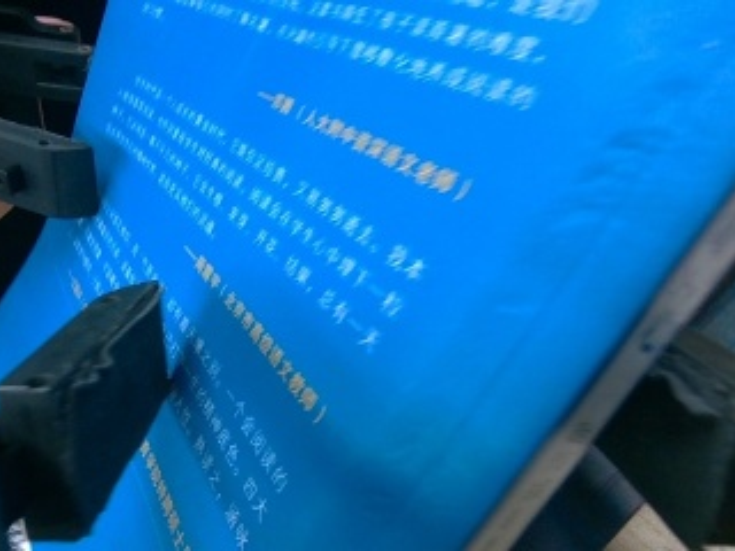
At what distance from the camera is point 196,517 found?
0.080 metres

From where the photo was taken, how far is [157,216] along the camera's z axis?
0.115 m

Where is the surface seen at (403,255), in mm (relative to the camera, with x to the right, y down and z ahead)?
(4, -3, 65)

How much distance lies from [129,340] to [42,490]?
2.3 centimetres

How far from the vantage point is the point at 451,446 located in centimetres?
5.6

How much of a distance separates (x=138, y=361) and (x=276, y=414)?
0.081 ft

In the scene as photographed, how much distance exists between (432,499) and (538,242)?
0.030 m

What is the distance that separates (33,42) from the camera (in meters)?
0.186

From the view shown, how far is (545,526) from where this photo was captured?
0.137 meters

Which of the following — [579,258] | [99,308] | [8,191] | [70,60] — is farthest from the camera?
[70,60]

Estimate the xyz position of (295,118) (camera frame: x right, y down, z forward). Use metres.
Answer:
(-0.013, -0.027, 0.086)

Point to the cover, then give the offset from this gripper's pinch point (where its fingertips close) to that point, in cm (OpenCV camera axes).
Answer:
(387, 196), offset (0.5, -1.9, -4.4)

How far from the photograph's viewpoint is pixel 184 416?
87mm

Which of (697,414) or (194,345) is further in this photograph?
(194,345)

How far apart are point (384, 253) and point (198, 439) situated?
4.7 centimetres

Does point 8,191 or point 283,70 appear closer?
point 283,70

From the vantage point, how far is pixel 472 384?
0.056m

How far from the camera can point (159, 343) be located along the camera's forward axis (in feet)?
0.281
